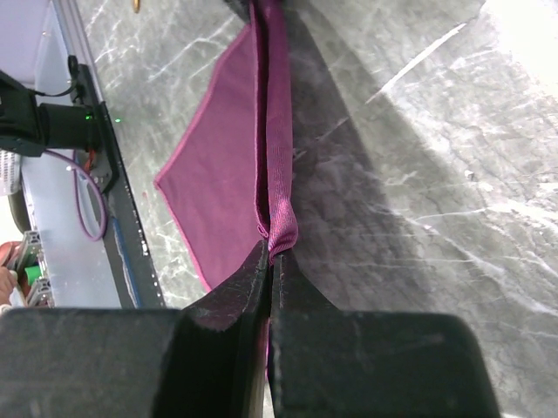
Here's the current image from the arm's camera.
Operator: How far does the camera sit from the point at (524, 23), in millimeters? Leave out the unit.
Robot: 155
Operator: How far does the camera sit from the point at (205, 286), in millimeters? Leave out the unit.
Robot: 342
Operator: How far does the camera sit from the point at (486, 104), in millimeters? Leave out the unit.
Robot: 168
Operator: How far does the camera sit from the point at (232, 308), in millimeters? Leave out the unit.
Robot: 78
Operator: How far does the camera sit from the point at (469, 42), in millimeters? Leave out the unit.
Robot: 170
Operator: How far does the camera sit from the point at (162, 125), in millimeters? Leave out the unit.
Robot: 381
